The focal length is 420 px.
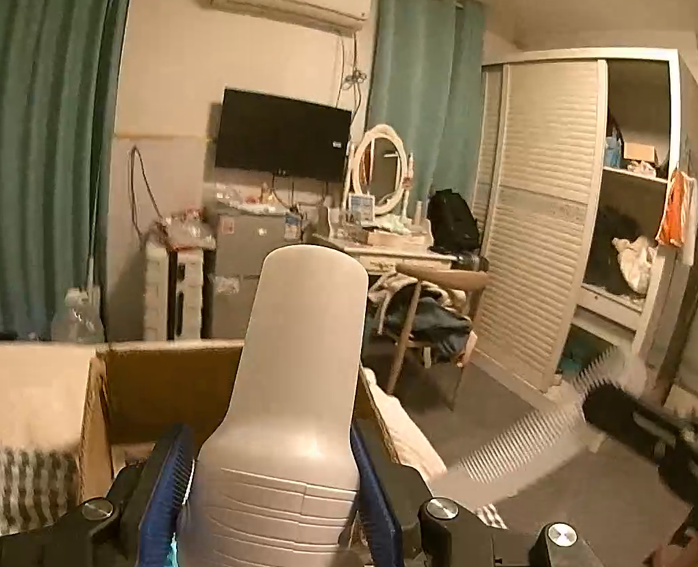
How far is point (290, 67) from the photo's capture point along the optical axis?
202.4 centimetres

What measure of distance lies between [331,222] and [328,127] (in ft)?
1.71

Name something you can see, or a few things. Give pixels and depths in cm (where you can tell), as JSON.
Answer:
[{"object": "white plastic bottle", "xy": [290, 402], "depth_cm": 9.2}, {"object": "open cardboard box", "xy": [160, 395], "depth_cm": 38.6}, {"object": "comb", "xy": [523, 443]}, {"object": "wardrobe", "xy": [544, 224], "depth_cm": 212.9}]

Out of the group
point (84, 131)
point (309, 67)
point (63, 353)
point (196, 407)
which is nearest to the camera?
point (196, 407)

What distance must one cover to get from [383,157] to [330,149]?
315 mm

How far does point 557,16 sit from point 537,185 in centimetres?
123.6

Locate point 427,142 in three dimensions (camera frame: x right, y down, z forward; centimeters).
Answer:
(48.6, -83.6, 239.3)

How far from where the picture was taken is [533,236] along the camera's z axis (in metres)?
2.19

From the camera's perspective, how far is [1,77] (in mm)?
1370

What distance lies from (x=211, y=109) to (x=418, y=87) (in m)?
1.19

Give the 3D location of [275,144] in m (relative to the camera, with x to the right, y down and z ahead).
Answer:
(-0.354, -0.715, 2.051)

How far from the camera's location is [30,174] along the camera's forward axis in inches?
62.12

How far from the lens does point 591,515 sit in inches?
51.53

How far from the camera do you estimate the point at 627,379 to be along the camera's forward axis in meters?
0.13

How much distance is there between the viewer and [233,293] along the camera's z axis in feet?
6.04

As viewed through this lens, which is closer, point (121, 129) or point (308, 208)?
point (121, 129)

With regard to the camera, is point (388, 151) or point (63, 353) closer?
point (63, 353)

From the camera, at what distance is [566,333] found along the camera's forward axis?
2.00 m
